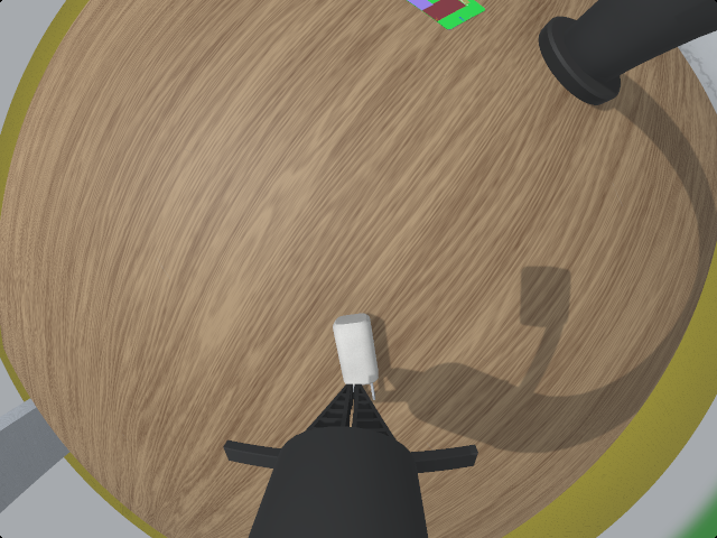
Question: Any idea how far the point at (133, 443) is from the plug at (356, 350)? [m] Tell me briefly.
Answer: Close to 0.366 m.

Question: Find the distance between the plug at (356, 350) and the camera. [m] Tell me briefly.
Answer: I'd say 0.172 m.

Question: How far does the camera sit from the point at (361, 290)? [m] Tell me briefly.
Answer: The point at (361, 290) sits about 0.189 m away.

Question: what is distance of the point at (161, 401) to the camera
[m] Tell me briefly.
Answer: Roughly 0.218 m.

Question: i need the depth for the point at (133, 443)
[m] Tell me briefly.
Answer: Depth: 0.238 m.

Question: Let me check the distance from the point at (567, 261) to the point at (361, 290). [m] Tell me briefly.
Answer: approx 0.166 m

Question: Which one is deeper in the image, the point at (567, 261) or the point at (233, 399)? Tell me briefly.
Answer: Farther: the point at (233, 399)

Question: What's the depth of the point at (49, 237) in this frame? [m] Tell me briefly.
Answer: 0.200 m.

